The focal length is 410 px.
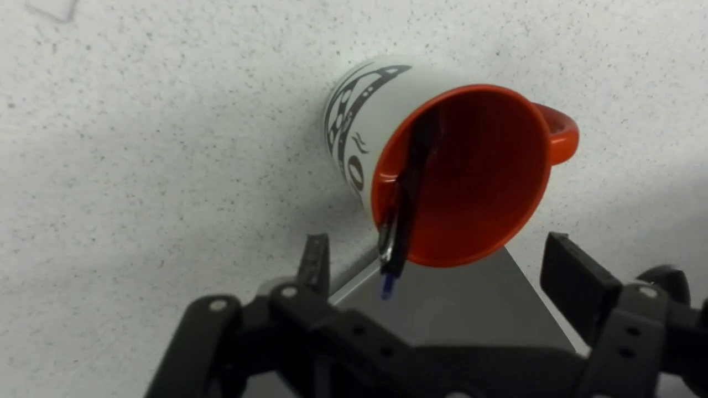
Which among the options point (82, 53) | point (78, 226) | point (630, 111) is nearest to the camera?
point (82, 53)

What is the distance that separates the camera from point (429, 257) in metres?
0.18

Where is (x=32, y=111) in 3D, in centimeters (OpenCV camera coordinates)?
(-15.9, -4.3, 19.9)

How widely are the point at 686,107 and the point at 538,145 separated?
232 millimetres

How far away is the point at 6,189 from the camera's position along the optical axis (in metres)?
0.21

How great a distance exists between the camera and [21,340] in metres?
0.25

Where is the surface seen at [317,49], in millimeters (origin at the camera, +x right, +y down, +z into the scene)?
(-21, -83, 223)

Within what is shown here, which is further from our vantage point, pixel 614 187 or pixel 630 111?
pixel 614 187

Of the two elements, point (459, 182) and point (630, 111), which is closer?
point (459, 182)

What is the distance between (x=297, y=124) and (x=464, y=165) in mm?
98

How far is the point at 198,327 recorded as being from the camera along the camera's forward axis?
0.10 meters

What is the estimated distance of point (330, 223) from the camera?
0.27 metres

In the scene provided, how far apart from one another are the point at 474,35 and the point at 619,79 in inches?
4.85

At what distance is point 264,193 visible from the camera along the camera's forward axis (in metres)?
0.25

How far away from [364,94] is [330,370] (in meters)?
0.13

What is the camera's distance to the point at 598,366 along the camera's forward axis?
0.08m

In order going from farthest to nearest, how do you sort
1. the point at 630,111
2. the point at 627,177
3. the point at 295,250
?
the point at 627,177 > the point at 630,111 > the point at 295,250

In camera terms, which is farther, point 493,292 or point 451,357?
point 493,292

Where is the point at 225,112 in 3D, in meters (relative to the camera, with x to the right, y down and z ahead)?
(-0.072, -0.048, 0.224)

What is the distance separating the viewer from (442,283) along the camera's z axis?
299 millimetres

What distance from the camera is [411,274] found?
0.29 m

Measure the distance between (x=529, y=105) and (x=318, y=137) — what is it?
12.4cm

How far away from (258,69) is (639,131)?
28.7 cm
